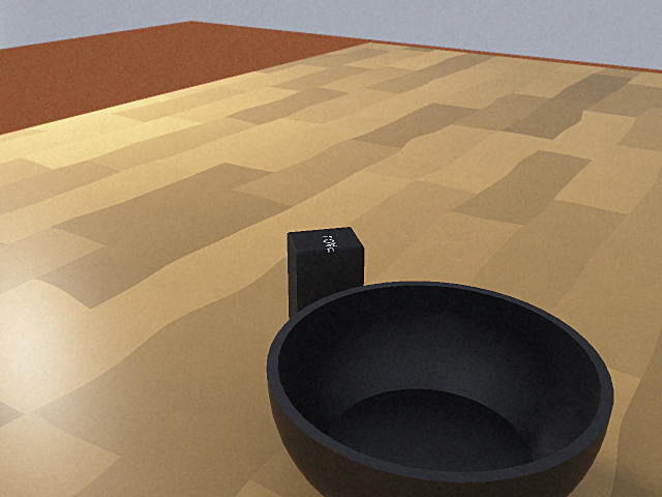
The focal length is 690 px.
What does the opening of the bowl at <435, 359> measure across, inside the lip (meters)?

0.101

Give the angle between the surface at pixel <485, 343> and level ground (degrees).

71

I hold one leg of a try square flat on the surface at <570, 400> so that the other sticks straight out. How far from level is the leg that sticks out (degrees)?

19

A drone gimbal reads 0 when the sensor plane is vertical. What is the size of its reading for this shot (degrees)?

25

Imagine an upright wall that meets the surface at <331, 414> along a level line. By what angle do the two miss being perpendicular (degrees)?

47

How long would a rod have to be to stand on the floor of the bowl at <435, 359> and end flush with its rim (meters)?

0.038

